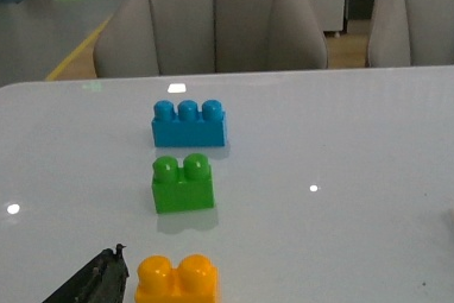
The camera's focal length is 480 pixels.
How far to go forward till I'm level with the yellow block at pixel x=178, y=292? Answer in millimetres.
183
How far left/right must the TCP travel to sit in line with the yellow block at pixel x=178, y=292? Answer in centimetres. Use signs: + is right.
-7.2
